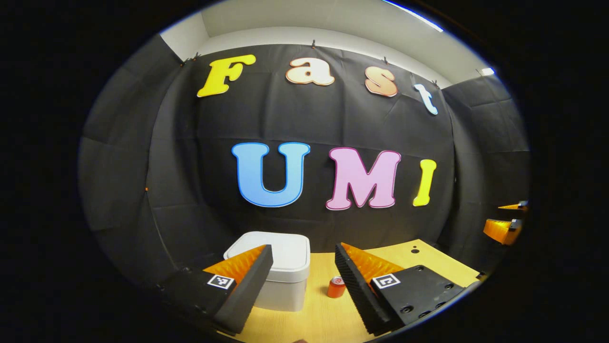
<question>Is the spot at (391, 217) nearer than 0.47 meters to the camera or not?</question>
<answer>no</answer>
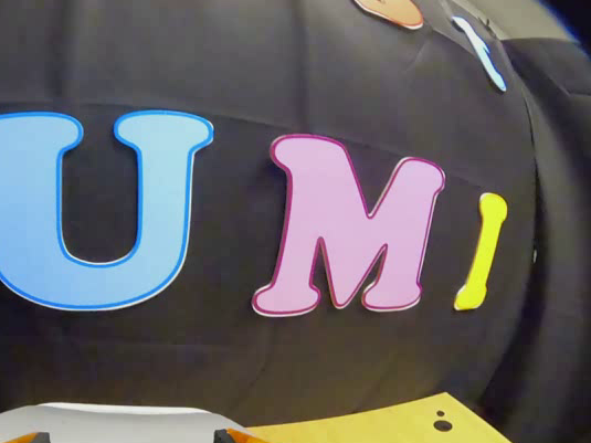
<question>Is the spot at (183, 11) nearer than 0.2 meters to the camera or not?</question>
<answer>no</answer>
